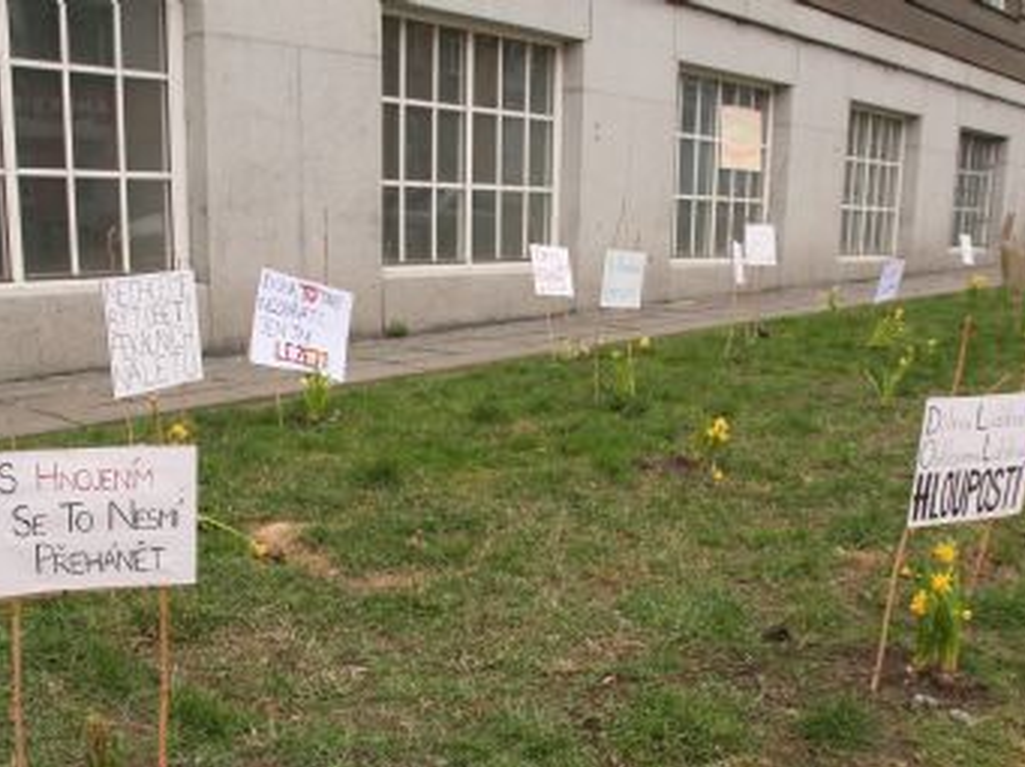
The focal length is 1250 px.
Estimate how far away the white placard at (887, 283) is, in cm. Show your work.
Edge pixels: (897, 258), (883, 302)
Actual size ≈ 36.6 cm
Apparent size = √((897 − 883)² + (302 − 258)²) = 46 px
Distance = focal length × actual size / apparent size = 1250 × 36.6 / 46 = 994.6 cm
